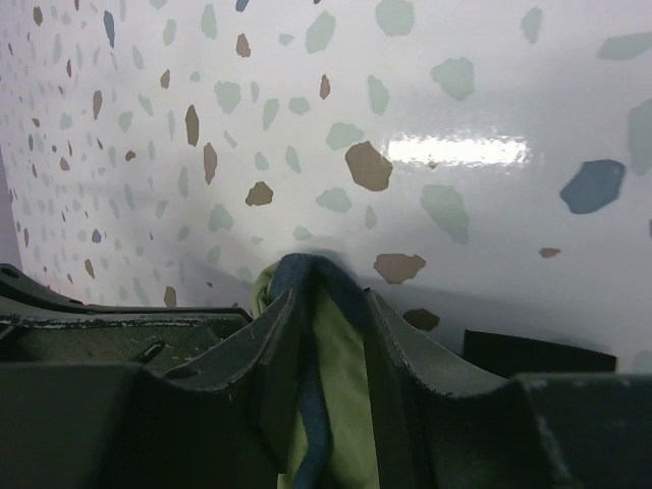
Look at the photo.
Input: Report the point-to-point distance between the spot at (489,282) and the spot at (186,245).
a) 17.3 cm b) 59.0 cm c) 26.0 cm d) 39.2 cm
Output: a) 17.3 cm
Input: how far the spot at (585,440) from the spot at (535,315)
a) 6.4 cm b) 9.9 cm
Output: b) 9.9 cm
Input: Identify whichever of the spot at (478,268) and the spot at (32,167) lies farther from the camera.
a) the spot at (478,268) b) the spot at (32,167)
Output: b) the spot at (32,167)
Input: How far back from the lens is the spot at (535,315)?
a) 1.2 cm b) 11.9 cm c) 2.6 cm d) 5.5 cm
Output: b) 11.9 cm
